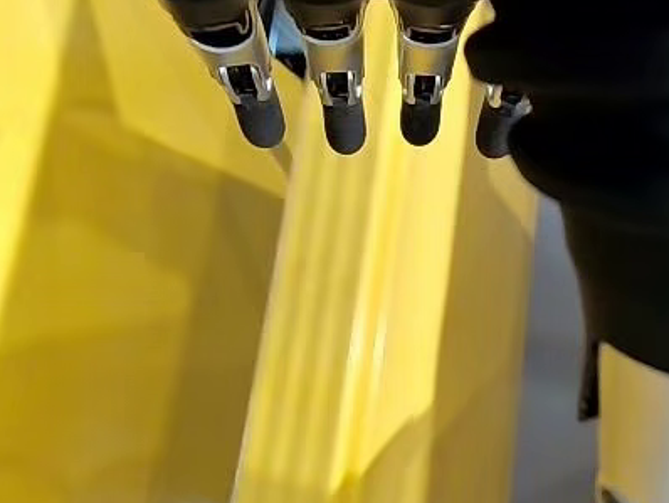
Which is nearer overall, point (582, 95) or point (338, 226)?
point (582, 95)

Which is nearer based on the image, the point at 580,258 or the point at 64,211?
the point at 580,258

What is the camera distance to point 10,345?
429mm

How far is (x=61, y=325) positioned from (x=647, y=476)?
481 mm

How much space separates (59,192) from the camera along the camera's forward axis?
45.2 cm

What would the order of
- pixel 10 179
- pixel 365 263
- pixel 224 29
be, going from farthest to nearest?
pixel 10 179, pixel 365 263, pixel 224 29

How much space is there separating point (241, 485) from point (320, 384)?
4.4 cm

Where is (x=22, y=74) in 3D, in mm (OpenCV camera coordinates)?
(-234, -133, 418)

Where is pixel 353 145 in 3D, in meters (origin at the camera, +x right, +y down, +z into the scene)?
(0.006, -0.034, 0.170)

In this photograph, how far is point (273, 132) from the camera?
165mm

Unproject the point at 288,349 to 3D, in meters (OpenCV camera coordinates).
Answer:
(-0.016, 0.034, 0.182)

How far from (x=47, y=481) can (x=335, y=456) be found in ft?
1.335

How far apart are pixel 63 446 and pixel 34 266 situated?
0.533 feet

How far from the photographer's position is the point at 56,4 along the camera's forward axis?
1.426ft

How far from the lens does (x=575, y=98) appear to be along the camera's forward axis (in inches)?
2.17

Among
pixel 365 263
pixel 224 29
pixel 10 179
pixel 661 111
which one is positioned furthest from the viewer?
pixel 10 179

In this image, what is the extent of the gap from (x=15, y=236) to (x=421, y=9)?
1.327 feet

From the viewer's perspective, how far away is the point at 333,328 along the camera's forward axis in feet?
0.576

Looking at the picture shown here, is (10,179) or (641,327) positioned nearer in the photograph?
(641,327)

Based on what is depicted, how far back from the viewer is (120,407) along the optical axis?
529mm

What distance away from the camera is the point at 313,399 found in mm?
174

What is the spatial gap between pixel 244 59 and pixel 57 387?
1.410 feet

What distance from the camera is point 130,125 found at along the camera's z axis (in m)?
0.507
